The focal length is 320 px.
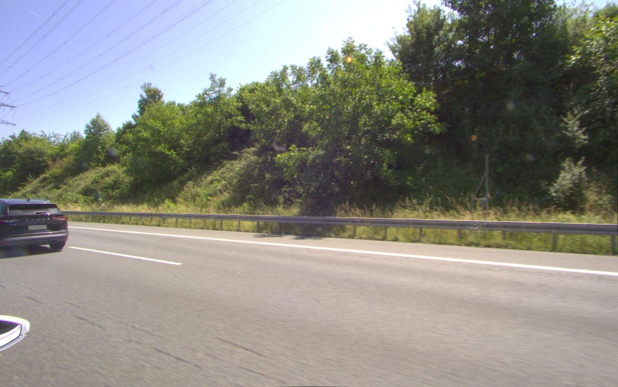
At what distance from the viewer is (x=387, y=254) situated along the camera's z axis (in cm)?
890

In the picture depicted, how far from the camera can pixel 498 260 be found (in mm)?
8110

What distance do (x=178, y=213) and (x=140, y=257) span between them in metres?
11.4

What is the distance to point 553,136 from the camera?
14.1 m

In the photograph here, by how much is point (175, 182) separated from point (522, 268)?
27153 mm

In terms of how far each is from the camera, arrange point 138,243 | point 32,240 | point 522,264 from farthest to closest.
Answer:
point 138,243 > point 32,240 > point 522,264

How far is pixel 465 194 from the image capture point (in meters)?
14.9

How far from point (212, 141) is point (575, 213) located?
25.6 m

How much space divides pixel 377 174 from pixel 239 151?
1612 cm

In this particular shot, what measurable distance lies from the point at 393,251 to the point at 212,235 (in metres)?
8.37

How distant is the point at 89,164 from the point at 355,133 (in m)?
42.9

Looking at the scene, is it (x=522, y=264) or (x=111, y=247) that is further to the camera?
(x=111, y=247)

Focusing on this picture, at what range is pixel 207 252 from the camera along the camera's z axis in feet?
30.8

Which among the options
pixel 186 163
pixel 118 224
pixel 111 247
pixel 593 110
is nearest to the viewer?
pixel 111 247

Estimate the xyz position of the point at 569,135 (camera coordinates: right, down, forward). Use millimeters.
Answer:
(11179, -2616, 13590)

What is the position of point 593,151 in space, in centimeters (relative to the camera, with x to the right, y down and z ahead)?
(1260, -203, 1400)

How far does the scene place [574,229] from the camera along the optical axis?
9417 mm

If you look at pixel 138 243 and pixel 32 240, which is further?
pixel 138 243

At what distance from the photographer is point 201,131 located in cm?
2847

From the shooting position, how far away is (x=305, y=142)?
22.0m

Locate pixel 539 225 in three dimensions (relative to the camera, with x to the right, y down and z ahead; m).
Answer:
(7.12, 0.77, 9.79)

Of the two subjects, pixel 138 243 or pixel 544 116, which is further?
pixel 544 116

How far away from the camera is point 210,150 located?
28.6m
